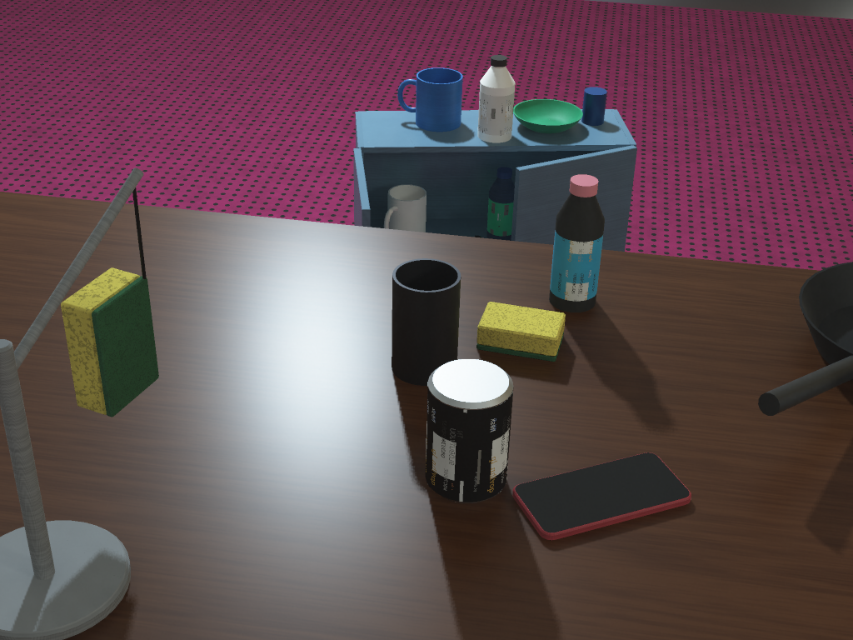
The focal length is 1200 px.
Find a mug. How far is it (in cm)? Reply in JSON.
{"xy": [424, 318], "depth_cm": 117.9}
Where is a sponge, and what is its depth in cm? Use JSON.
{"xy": [111, 341], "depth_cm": 97.2}
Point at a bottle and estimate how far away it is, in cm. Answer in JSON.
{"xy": [577, 247], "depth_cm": 130.7}
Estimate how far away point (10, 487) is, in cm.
107.1
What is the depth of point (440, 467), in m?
1.053
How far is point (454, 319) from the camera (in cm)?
119.7
